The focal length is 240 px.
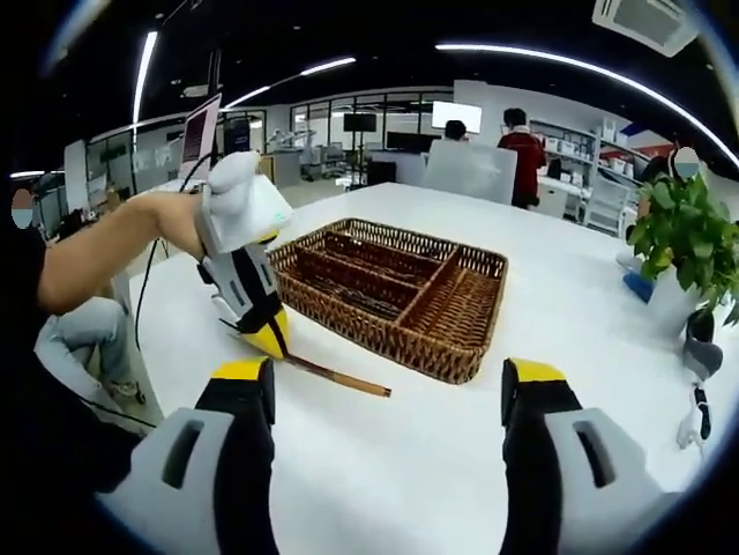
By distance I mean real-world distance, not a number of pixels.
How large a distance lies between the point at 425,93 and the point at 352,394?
19.831 feet

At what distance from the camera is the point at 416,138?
167.56 inches

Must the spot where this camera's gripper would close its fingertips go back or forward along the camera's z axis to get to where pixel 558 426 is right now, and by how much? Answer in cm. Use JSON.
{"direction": "back", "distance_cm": 8.1}

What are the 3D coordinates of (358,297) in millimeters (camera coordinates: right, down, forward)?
(-36, 58, 356)

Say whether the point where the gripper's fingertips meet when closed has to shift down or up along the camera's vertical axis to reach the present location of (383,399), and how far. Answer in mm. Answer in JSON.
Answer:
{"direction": "down", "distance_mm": 81}

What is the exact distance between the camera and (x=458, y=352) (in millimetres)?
211

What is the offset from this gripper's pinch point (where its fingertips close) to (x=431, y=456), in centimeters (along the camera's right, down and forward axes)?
(2.9, 11.0, 2.4)

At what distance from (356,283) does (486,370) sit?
8.74 inches

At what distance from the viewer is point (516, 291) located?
0.38 metres

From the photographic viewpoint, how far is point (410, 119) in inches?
198.43

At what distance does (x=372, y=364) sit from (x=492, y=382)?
13.5 cm

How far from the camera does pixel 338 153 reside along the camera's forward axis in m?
5.17

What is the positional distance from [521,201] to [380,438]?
2.23m

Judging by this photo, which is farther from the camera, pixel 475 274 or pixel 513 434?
pixel 475 274

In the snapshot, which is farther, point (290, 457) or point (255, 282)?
point (255, 282)

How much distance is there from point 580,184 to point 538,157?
3.02 m

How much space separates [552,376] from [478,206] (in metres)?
0.92

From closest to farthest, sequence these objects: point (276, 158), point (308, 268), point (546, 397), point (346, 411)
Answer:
point (546, 397) → point (346, 411) → point (308, 268) → point (276, 158)

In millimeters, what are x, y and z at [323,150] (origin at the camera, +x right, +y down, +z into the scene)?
(-1341, -2441, 5099)

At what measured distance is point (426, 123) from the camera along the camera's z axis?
4.95 m

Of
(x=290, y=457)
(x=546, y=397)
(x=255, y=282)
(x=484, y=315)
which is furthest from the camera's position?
(x=484, y=315)

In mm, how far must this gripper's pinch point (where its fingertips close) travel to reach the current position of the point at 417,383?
125

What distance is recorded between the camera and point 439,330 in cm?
30.2

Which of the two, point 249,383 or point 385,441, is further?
point 385,441

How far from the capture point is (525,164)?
1727 mm

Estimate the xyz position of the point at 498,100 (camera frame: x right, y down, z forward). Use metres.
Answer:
(2.407, -3.297, 3.914)

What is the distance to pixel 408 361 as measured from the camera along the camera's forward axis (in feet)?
0.82
